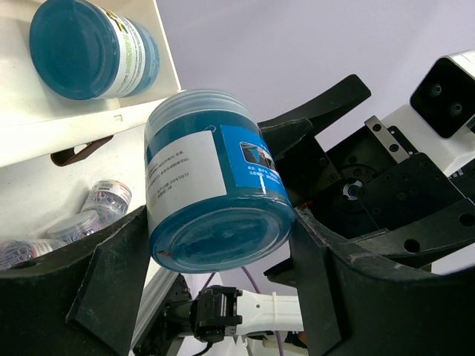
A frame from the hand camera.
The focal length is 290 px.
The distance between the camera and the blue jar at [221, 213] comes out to 10.7 cm.
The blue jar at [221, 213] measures 5.7 cm across.
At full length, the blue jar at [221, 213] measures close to 8.8 cm.
